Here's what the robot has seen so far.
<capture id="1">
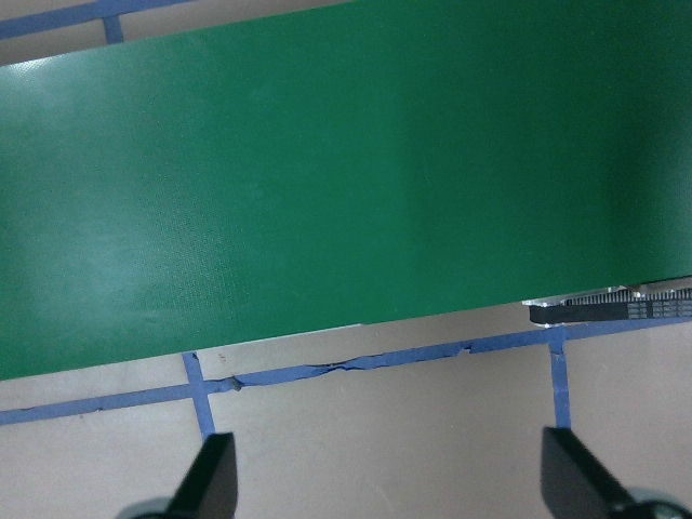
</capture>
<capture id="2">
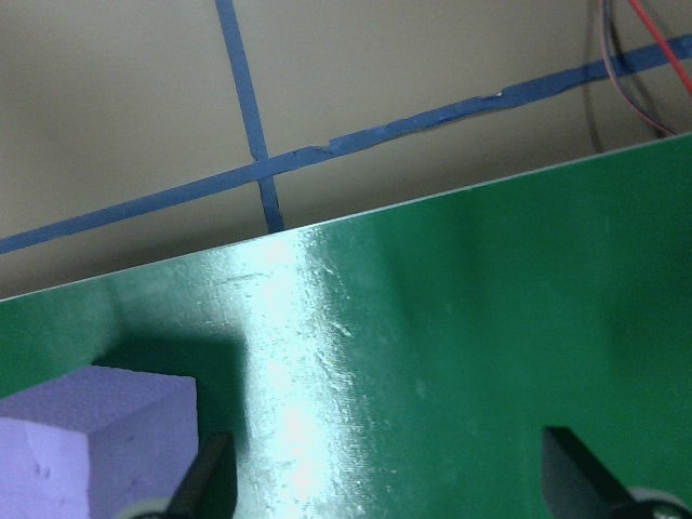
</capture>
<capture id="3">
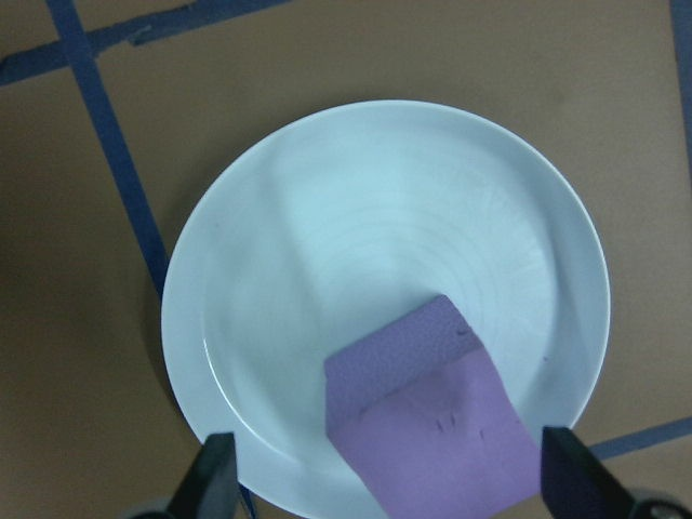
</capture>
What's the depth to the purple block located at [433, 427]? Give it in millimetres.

172 millimetres.

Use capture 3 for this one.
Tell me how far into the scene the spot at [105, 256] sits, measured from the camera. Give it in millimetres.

217 millimetres.

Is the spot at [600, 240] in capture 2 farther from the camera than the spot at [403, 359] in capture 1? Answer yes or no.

No.

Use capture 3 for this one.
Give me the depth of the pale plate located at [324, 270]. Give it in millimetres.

219 millimetres.

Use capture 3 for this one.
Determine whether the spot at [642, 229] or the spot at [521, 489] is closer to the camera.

The spot at [521, 489].

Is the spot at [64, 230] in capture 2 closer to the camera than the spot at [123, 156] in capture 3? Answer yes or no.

No.

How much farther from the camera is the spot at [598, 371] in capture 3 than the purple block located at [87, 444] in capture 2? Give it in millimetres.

57 millimetres.

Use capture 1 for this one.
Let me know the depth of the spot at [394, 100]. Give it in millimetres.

231 millimetres.

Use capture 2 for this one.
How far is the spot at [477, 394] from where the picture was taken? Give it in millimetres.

185 millimetres.

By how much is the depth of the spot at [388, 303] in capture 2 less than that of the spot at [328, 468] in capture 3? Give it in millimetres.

44 millimetres.

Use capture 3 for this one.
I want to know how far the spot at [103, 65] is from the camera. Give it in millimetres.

200 millimetres.

